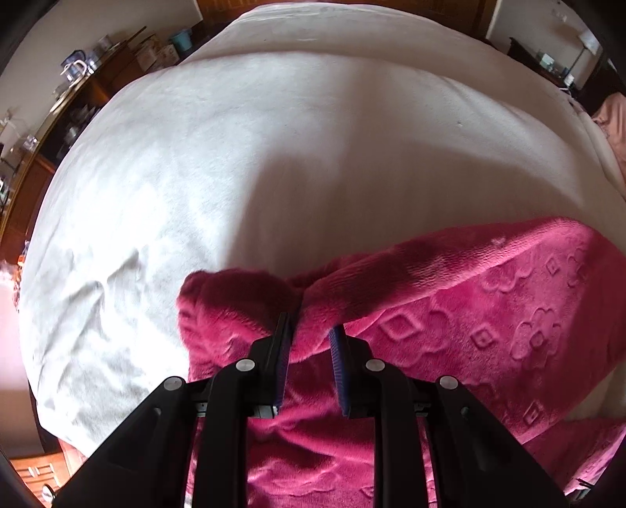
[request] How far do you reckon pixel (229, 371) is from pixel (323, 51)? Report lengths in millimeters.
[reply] 383 mm
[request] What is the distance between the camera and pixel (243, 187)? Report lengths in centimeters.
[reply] 22.4 cm
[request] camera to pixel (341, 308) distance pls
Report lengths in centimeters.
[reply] 12.3 cm
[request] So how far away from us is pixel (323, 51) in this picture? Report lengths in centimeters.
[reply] 25.0 cm
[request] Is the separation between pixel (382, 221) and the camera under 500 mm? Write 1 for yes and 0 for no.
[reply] 1
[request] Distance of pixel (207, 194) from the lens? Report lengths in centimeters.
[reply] 22.2 cm
